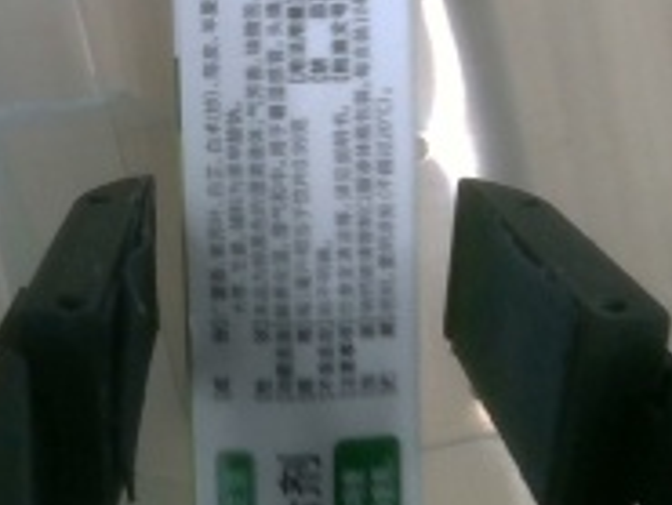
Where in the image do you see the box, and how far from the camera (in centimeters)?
(299, 201), 8.9 centimeters
